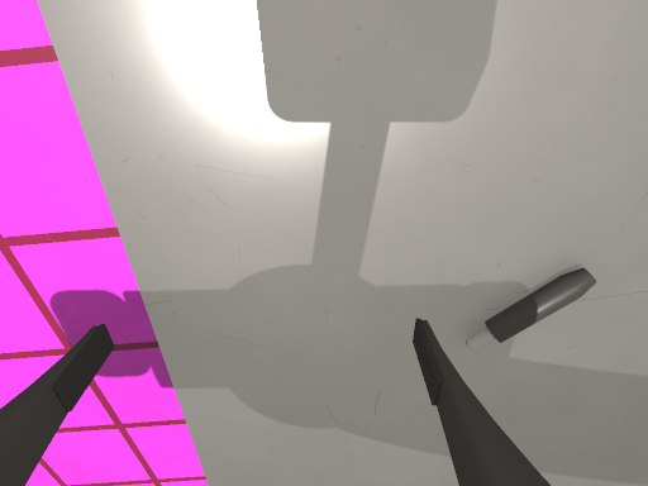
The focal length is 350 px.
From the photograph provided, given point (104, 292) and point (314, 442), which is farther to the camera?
point (314, 442)

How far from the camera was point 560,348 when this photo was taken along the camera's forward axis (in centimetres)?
15.0

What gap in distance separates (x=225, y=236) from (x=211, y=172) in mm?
22

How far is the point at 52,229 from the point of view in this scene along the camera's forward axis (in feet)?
0.387

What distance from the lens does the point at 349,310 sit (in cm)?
13.8

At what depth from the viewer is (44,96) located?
97 mm

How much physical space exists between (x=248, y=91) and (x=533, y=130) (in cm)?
8.3

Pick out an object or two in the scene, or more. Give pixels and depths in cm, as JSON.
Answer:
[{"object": "plug", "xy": [533, 308], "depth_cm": 12.8}]

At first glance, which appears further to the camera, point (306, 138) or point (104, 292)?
point (104, 292)

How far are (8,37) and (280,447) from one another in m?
0.194

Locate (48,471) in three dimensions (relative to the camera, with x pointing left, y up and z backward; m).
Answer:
(0.151, -0.126, -0.194)

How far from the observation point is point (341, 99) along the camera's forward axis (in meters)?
0.098

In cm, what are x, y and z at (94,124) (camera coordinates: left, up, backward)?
(6.5, 3.4, -10.0)

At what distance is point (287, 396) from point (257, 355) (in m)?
0.030

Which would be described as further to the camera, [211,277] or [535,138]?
[211,277]

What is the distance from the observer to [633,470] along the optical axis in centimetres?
20.3

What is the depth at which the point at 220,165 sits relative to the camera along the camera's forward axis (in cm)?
10.7

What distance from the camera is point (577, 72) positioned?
9.6 cm
